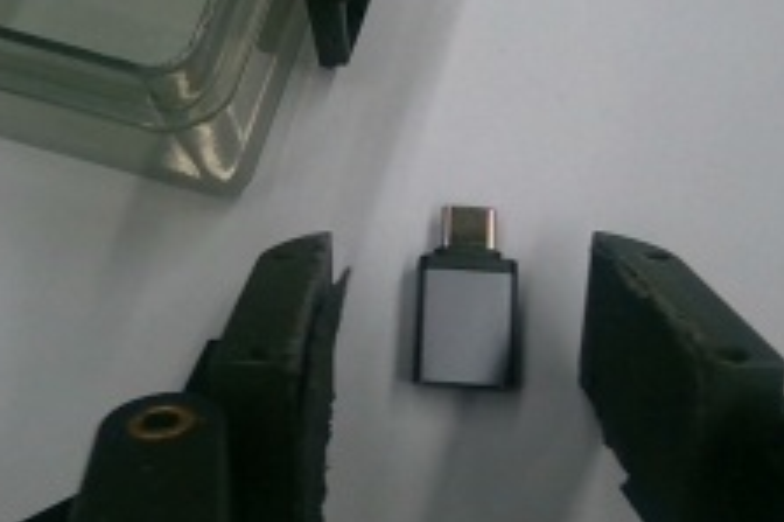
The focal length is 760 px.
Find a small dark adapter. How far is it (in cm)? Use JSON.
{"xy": [463, 275], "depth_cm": 11.1}
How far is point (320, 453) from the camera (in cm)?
8.5
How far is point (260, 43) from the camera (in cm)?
9.5
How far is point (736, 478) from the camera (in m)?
0.07
